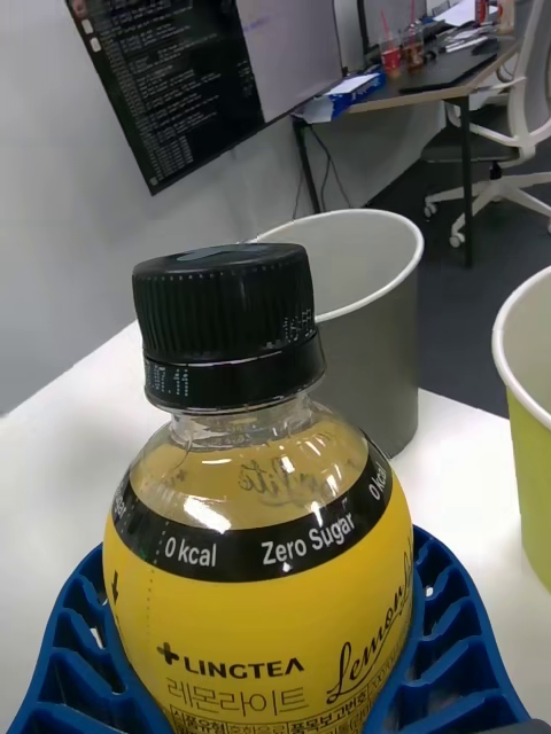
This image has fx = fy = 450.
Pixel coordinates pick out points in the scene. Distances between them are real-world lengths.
Measured point to point, the point at [515, 158] and the point at [317, 614] are 7.2 feet apart.
Measured point to point, the point at [57, 60] and the point at [127, 366] are 4.1 feet apart.
Measured point to point, the point at [274, 226] and the point at [153, 161] are 3.2 feet apart.
For the point at [127, 366] versus the point at [505, 72], the deeper object is the point at [505, 72].
The scene depth at the point at [515, 158] is 6.0 feet.
